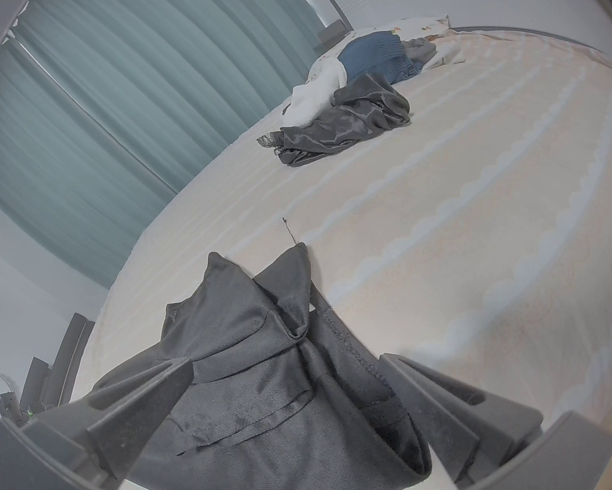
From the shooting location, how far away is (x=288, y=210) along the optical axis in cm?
27.3

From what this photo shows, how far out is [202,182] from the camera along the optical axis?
0.853 meters

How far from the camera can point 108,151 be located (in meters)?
1.117

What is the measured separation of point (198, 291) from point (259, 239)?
0.114 m

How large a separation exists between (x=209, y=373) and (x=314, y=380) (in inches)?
3.95

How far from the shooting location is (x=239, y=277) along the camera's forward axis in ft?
0.731

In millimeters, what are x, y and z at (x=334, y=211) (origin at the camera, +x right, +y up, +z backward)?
(31, 37, -223)

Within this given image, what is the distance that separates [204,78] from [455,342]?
177.1cm

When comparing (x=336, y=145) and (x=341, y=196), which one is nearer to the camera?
(x=341, y=196)

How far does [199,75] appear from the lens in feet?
3.545

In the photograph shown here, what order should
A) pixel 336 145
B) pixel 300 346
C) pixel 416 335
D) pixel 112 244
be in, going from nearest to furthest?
pixel 416 335 < pixel 300 346 < pixel 336 145 < pixel 112 244

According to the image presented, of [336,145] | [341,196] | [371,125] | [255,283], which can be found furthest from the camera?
[336,145]

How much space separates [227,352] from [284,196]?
225 mm

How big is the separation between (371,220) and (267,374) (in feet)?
0.514

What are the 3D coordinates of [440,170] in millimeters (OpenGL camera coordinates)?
(131, 72, -177)

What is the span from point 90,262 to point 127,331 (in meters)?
2.297

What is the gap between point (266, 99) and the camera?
131.3 centimetres

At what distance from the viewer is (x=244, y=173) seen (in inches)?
19.58

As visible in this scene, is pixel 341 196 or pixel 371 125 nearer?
pixel 341 196

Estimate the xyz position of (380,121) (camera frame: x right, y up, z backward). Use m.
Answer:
(0.105, 0.169, -0.254)

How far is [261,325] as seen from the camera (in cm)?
15.4

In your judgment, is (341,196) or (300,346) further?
(341,196)

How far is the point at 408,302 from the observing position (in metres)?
0.126
